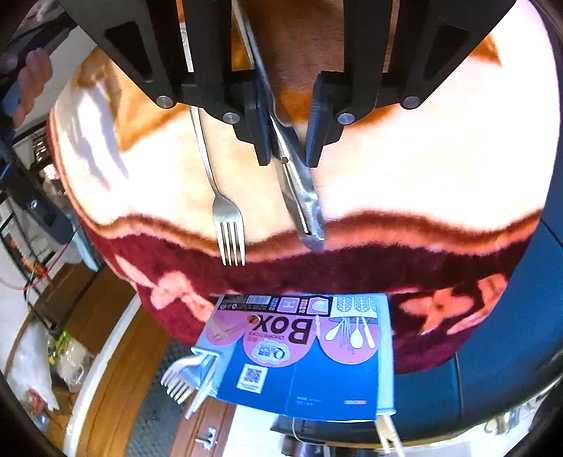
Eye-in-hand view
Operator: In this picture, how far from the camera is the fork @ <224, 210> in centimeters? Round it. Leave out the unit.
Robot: 15
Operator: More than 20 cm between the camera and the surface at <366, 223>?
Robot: No.
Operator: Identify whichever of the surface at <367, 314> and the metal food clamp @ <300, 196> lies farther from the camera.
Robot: surface at <367, 314>
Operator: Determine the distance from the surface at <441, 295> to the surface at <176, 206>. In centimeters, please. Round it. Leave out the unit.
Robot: 28
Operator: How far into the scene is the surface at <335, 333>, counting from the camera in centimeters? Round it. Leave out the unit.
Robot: 15
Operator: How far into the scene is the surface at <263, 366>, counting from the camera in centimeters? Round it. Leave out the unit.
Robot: 14
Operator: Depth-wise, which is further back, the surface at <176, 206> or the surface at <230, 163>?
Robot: surface at <176, 206>
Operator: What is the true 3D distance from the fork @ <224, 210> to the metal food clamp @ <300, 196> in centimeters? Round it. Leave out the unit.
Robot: 6
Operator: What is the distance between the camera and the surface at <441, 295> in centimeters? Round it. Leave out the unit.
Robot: 19
